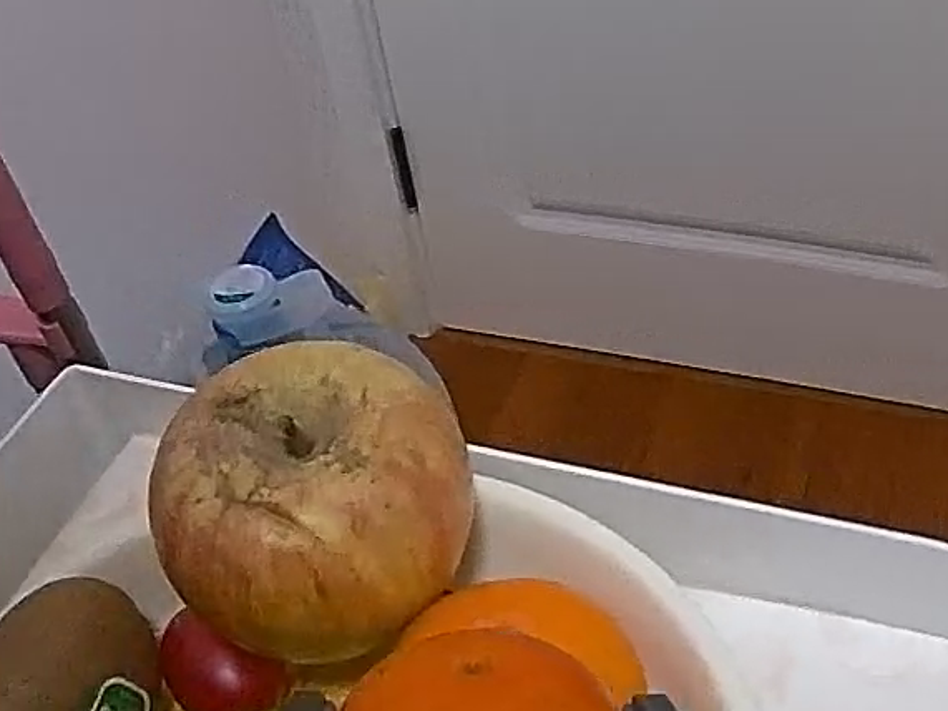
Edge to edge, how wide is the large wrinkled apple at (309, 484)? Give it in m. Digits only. 0.069
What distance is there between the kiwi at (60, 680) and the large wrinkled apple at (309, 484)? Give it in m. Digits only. 0.077
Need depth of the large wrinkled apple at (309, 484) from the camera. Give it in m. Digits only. 0.249
